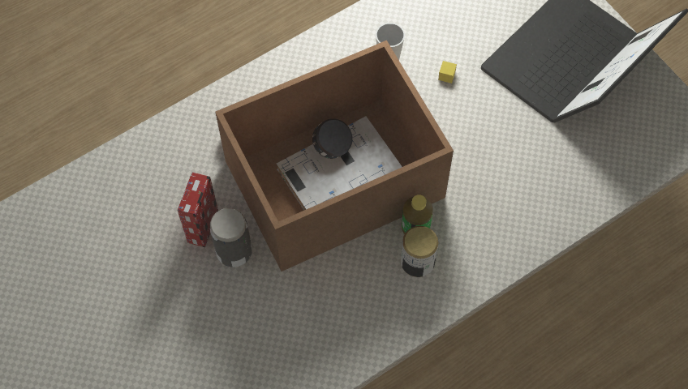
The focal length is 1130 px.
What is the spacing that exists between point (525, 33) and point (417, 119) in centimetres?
44.3

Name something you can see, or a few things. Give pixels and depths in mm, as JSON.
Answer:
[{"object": "block", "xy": [447, 71], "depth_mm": 2613}, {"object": "can", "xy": [332, 138], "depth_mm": 2482}]

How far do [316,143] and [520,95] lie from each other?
0.498 meters

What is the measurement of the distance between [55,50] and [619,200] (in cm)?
182.8

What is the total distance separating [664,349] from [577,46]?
0.902m

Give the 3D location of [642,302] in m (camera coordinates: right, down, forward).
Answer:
(0.813, 0.295, 3.091)

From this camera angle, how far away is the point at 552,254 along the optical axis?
244.6 cm

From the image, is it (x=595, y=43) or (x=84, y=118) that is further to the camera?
(x=84, y=118)

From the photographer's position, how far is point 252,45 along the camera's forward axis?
346.6 centimetres

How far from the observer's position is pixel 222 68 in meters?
3.430

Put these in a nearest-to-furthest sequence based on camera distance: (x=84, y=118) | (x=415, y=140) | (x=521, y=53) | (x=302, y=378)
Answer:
(x=302, y=378), (x=415, y=140), (x=521, y=53), (x=84, y=118)

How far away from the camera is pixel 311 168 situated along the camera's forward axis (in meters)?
2.506

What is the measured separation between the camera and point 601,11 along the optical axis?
8.895 ft

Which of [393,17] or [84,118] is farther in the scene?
[84,118]

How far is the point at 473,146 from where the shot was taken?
8.413 feet

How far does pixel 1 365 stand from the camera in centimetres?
234.1

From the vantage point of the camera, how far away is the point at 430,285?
2415 millimetres

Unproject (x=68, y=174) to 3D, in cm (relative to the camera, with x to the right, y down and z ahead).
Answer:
(-61.7, -4.5, 253.7)
